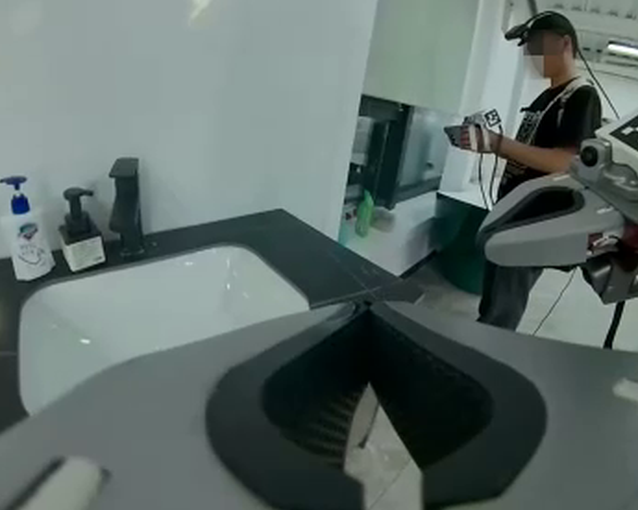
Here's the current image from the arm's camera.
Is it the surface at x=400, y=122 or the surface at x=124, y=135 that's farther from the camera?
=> The surface at x=400, y=122.
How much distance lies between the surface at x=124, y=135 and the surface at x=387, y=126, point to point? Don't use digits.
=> One thousand three hundred ninety-three millimetres.
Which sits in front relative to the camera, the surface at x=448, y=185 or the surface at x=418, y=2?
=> The surface at x=418, y=2.
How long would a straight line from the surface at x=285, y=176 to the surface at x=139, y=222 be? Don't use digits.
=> Four hundred fourteen millimetres.
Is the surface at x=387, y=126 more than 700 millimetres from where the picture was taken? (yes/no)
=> Yes.
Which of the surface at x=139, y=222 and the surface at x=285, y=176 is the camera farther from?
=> The surface at x=285, y=176.
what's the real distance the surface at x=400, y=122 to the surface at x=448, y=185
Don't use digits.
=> Nine hundred seventeen millimetres.
